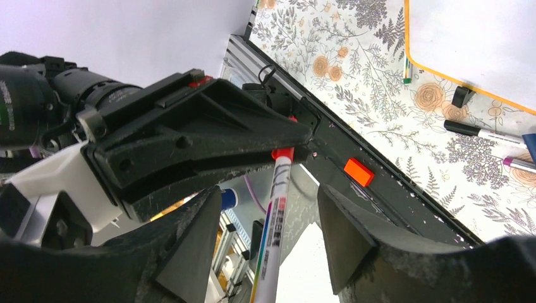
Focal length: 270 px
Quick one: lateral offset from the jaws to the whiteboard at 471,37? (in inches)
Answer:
Measured left/right from the fingertips, the whiteboard at 471,37 sits 8.3 inches right.
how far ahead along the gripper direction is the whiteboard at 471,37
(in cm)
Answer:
Along the tool axis, the whiteboard at 471,37 sits beyond the tool tip by 19.4 centimetres.
